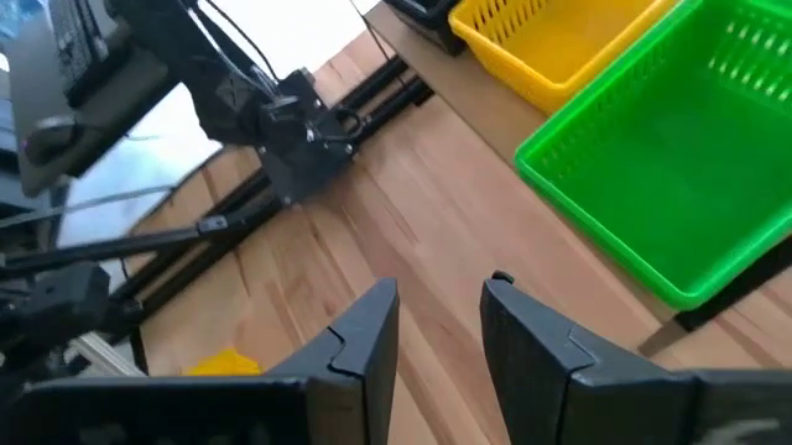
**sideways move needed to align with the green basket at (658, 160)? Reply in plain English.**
That's 5.9 inches to the right.

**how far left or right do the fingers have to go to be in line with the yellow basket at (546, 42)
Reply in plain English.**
I'd say 4.1 inches to the right.

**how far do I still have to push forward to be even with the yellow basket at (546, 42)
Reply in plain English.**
Close to 10.2 inches.

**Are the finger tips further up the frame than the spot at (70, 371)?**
Yes.

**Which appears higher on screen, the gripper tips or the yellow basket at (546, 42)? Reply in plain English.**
The yellow basket at (546, 42) is higher in the photo.

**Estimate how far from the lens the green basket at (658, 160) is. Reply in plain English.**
The camera is 9.9 inches from the green basket at (658, 160).

